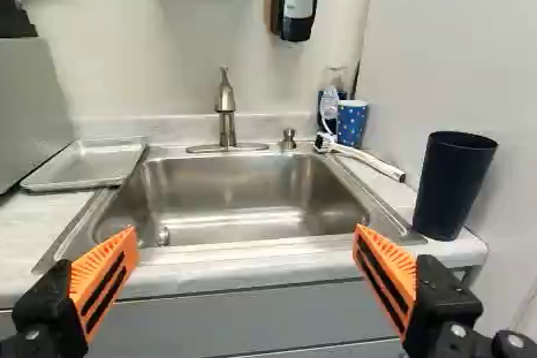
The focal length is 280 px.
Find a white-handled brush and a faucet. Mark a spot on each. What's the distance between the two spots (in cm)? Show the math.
White-handled brush: at (326, 143), depth ≈ 81.1 cm
Faucet: at (226, 97), depth ≈ 62.2 cm
Difference across the image ≈ 29.6 cm
Depth difference = 81.1 − 62.2 = 18.9 cm
Straight-line distance = √(difference across the image² + depth difference²) = √(29.6² + 18.9²) = 35.1 cm
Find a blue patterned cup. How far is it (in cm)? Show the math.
Pixel: (352, 111)
Edges: (349, 145), (353, 100)
Span in pixels = √((353 − 349)² + (145 − 100)²) = 45 px
True span ≈ 13.0 cm
Distance = focal length × true span ÷ span in pixels = 280 × 13.0 ÷ 45 = 80.9 cm
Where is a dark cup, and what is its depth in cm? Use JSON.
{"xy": [459, 157], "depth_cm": 39.4}
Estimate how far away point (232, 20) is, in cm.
82.2
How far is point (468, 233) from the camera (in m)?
0.478
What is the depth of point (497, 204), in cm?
43.1
